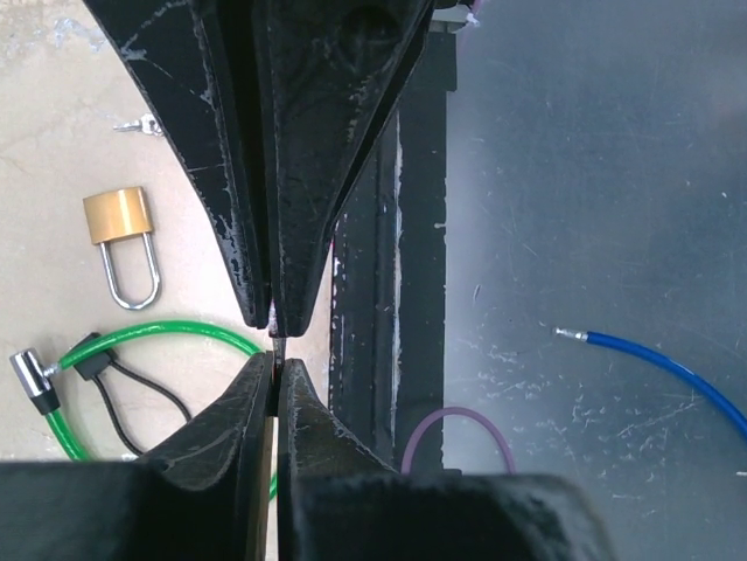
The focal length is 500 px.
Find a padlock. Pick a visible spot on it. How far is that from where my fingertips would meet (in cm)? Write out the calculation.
Where the fingertips would meet: pixel (278, 367), depth ≈ 14.8 cm
Padlock: pixel (117, 213), depth ≈ 46.7 cm
Ahead = object depth - fingertip depth = 46.7 - 14.8 = 31.9 cm
Right of the fingertips ≈ -16.8 cm
Down from the fingertips ≈ -9.1 cm
Total distance = sqrt(ahead^2 + right^2 + down^2) = sqrt(31.9^2 + (-16.8)^2 + (-9.1)^2) = 37.2 cm
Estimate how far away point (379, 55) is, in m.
0.067
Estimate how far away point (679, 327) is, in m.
0.512
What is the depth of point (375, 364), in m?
0.482
